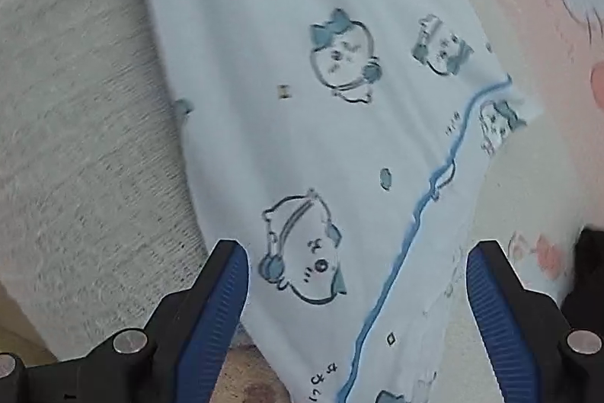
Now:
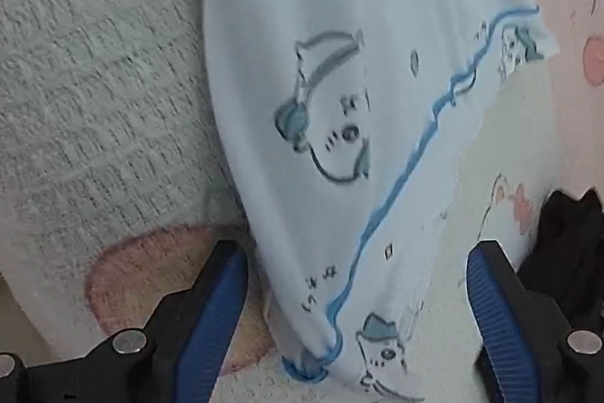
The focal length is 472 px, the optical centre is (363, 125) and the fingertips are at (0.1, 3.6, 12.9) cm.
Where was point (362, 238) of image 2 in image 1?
[360, 335]
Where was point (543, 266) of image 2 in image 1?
[579, 304]
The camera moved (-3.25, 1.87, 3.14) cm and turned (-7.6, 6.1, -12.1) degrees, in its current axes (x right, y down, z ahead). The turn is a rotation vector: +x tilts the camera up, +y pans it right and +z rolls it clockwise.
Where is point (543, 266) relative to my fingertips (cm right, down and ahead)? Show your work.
Match in image 1: (579, 304)
Lens distortion: too large to triangulate
Depth by eye ≈ 34.5 cm
Right of the camera ≈ 14.4 cm
Down from the camera ≈ 11.2 cm
Offset = (right, down, depth) − fingertips = (14.4, 11.2, 34.5) − (0.1, 3.6, 12.9) = (14.3, 7.6, 21.6) cm
If I closed now, would that point be between the fingertips? no
